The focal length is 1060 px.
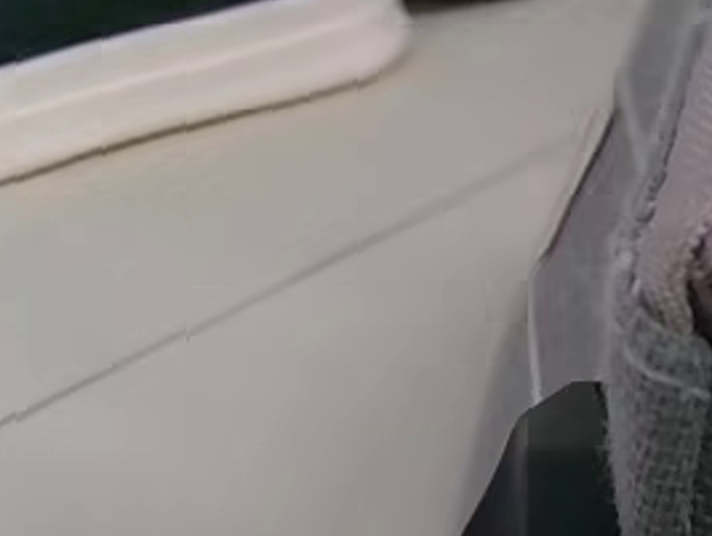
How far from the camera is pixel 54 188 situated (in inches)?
14.76

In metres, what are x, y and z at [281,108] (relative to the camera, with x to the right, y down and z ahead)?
(-0.026, -0.059, 0.405)

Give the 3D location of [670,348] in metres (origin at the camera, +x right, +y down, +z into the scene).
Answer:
(0.018, 0.005, 0.059)

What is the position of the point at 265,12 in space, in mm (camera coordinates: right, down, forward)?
(-31, -90, 389)

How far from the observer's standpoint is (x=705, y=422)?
0.059 meters

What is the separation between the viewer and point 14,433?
248 mm

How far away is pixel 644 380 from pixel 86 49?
1.124 feet

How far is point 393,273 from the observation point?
0.916ft

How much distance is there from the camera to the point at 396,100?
0.394 metres

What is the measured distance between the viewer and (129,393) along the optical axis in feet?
0.831

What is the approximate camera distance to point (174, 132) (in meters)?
0.402

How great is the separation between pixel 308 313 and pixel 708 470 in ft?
0.695

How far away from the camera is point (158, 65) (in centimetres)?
38.4

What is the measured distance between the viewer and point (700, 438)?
6.0cm
